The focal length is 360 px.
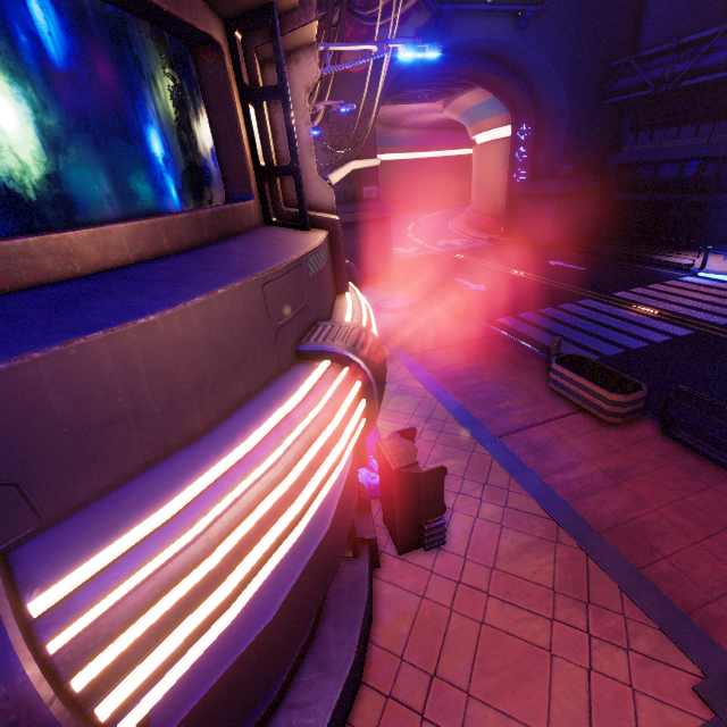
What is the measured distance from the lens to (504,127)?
99.1 feet

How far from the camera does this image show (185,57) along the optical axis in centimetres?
252

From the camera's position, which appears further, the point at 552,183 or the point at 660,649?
the point at 552,183

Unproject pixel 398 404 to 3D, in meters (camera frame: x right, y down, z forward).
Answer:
(0.98, 1.17, 10.26)

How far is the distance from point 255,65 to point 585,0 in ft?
95.8

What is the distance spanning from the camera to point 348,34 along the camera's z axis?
59.7 feet

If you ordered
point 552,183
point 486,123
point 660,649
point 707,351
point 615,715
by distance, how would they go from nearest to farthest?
point 615,715 → point 660,649 → point 707,351 → point 552,183 → point 486,123

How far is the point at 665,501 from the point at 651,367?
6026 mm

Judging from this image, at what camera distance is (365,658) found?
4934 millimetres

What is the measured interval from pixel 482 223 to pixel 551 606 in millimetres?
35288

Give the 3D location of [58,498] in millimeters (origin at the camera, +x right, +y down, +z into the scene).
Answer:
(-1211, 534, 1443)

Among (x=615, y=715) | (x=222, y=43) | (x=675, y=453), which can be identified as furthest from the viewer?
(x=675, y=453)

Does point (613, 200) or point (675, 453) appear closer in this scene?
point (675, 453)

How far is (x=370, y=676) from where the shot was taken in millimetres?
4762

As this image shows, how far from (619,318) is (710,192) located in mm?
14308

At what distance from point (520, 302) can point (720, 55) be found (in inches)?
618

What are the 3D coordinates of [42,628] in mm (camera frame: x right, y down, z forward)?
(-978, 808, 1107)

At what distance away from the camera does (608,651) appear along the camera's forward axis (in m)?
4.77

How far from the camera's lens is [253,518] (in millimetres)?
1554

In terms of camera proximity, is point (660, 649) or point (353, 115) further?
point (353, 115)

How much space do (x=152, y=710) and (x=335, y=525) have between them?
1.74m

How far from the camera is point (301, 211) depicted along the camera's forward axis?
129 inches

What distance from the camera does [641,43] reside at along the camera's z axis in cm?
2264
